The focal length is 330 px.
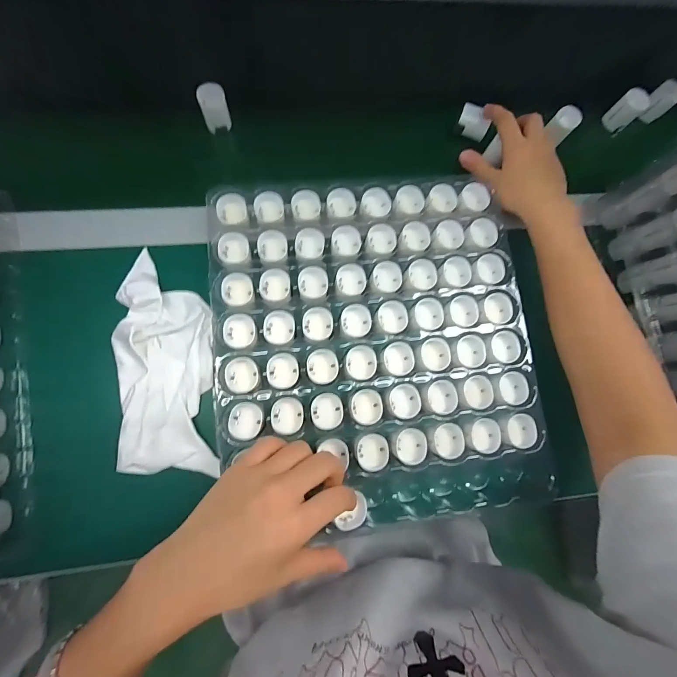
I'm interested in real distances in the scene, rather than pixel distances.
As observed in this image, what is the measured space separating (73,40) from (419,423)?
0.645m

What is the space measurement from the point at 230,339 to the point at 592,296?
1.078 feet

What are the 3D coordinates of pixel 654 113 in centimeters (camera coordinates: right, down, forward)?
(42.9, -30.5, 45.3)

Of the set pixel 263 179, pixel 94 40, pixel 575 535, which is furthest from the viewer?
pixel 263 179

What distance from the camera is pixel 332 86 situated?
599 mm

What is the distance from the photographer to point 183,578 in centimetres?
19.9

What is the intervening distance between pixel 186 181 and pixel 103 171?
0.416 ft

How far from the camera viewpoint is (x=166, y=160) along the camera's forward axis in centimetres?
55.3

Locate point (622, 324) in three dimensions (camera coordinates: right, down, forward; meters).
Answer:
(0.242, -0.012, 0.285)

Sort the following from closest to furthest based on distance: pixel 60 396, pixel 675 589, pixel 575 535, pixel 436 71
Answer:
pixel 675 589
pixel 575 535
pixel 60 396
pixel 436 71

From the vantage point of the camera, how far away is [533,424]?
0.315m

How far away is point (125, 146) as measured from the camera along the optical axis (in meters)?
0.505

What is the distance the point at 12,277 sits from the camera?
322 mm

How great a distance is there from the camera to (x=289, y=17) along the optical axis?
55.1cm

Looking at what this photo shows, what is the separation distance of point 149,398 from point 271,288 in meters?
0.154

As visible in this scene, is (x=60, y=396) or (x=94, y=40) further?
(x=94, y=40)

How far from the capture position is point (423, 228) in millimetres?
340

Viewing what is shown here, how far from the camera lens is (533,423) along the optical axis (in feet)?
1.034

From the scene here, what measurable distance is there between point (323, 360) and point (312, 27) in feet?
1.951

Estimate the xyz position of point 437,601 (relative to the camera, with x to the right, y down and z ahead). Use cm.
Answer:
(8.7, 23.1, 29.2)

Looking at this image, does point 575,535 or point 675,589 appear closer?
point 675,589

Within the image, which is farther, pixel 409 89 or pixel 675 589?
pixel 409 89

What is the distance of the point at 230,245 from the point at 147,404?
16.9cm
